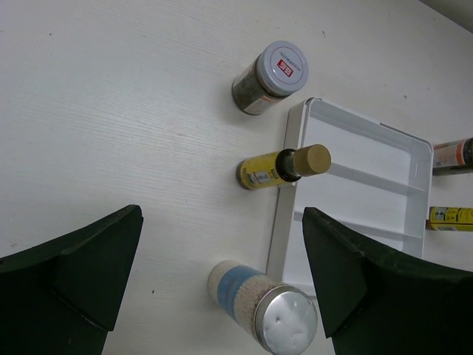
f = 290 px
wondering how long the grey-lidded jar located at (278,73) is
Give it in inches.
4.2 inches
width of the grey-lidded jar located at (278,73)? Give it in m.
0.056 metres
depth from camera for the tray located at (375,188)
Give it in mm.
489 millimetres
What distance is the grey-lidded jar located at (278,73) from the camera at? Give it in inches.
12.9 inches
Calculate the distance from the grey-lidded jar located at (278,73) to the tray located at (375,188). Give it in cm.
28.4 centimetres
